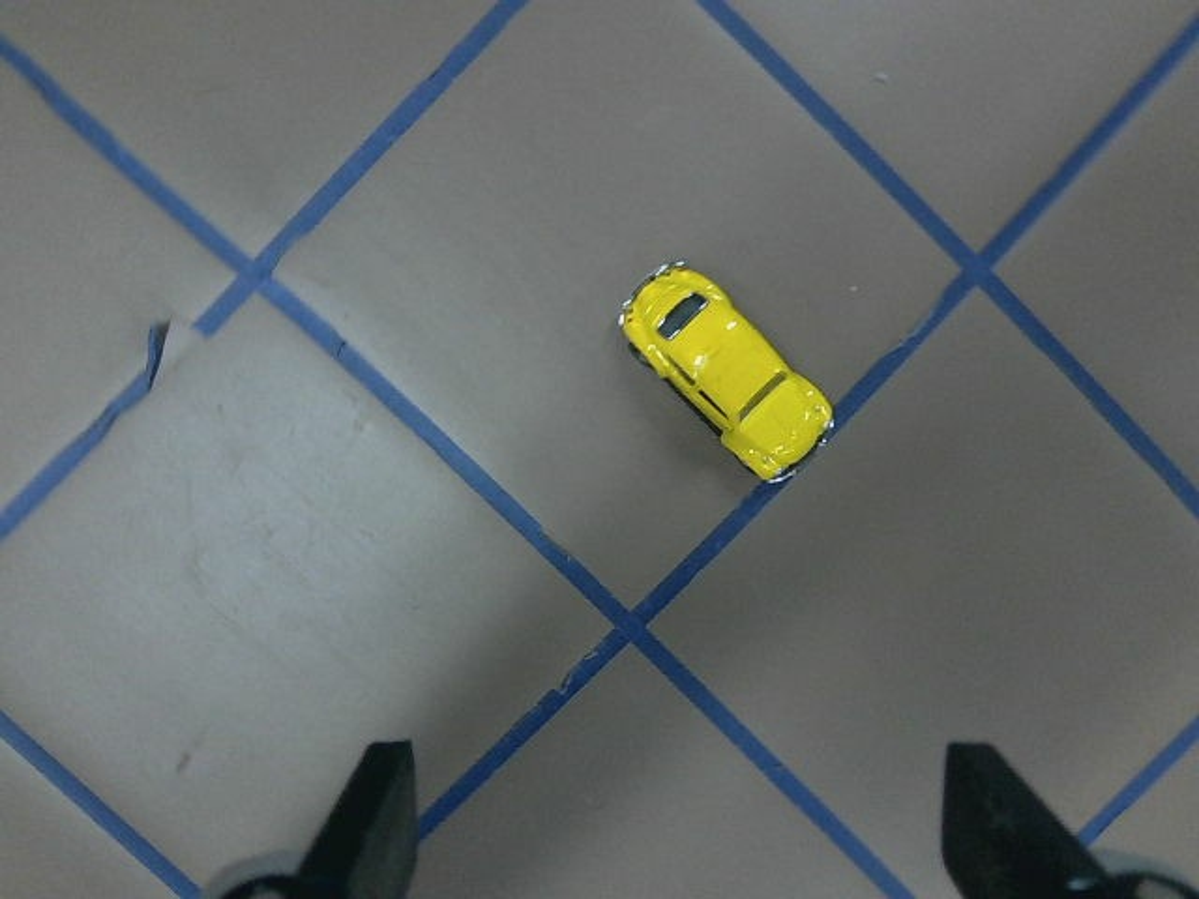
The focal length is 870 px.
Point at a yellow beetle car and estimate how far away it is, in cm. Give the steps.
Location: (684, 328)
Edges: (640, 284), (808, 452)
Span in pixels = sqrt((808 - 640)^2 + (452 - 284)^2) = 238 px
Physical span: about 9.9 cm
Distance from the camera = focal length * physical span / span in pixels = 870 * 9.9 / 238 = 36.2 cm
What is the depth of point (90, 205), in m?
0.361
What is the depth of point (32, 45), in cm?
35.4
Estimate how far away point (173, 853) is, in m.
0.395
